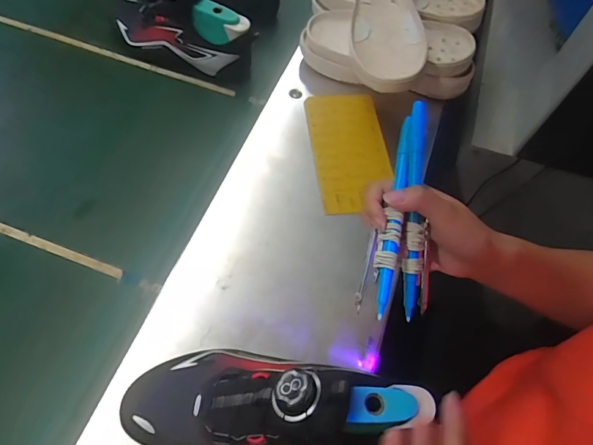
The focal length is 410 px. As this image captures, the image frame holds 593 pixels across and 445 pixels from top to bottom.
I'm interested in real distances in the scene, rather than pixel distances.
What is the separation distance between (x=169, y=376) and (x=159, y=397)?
1.9 centimetres

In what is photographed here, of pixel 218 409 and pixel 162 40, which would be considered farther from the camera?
pixel 162 40

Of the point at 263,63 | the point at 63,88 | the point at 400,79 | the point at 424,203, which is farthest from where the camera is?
the point at 263,63

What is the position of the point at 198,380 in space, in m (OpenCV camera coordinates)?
(-0.085, 0.137, 0.351)

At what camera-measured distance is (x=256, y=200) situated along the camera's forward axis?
0.493m

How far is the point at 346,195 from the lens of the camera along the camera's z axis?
50.2 cm

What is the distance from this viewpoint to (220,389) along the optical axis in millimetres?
338

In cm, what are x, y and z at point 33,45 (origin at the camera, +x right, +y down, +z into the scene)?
(-40.2, -27.1, 62.4)

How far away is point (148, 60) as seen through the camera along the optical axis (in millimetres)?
617

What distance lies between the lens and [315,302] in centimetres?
44.3

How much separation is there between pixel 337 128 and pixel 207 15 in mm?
234

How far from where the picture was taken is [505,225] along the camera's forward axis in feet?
2.149

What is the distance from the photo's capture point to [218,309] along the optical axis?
428mm

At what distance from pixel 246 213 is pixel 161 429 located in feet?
0.786

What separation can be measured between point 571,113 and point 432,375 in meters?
0.384

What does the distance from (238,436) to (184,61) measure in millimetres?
509

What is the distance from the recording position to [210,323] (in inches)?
16.60

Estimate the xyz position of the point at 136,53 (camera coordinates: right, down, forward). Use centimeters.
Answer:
(-24.4, -25.7, 62.1)

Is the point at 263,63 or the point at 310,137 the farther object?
the point at 263,63

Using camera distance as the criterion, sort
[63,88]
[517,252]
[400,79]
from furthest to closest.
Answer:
[63,88], [400,79], [517,252]

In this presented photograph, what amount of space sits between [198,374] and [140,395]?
0.049 metres

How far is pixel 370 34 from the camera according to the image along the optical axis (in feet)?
1.761
